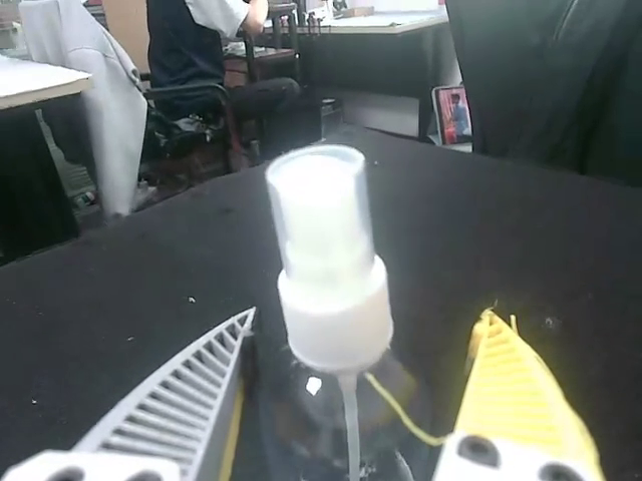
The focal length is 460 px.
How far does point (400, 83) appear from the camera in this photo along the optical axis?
81.85 inches

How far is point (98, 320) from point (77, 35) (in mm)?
1203

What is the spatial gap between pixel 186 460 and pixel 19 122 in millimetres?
1282

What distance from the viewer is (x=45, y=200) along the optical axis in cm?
121.5

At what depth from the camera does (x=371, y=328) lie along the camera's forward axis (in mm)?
92

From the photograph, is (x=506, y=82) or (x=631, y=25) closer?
(x=631, y=25)

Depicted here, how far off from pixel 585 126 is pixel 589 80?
4.7 centimetres

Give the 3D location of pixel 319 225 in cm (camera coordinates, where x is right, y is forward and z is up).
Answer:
(0.2, 8.1, 0.2)

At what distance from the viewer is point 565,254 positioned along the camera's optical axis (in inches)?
11.67

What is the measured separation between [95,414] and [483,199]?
0.308 meters

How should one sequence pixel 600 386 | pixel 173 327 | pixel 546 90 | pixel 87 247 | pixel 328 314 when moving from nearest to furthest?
pixel 328 314 < pixel 600 386 < pixel 173 327 < pixel 87 247 < pixel 546 90

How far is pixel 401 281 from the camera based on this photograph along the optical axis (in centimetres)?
28.8

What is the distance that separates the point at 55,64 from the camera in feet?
4.328

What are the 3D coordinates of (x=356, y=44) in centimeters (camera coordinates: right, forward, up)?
(22.0, 206.5, 86.0)

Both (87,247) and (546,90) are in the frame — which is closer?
(87,247)

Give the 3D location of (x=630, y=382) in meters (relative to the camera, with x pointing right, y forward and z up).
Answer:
(0.147, 0.208, -0.067)

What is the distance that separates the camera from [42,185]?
119.6cm

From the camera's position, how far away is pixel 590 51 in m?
0.444

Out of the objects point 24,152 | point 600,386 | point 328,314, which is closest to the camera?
point 328,314

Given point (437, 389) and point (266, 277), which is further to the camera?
point (266, 277)

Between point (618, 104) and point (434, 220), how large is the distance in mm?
241

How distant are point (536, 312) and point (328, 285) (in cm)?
20.9

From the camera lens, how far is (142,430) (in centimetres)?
8.3
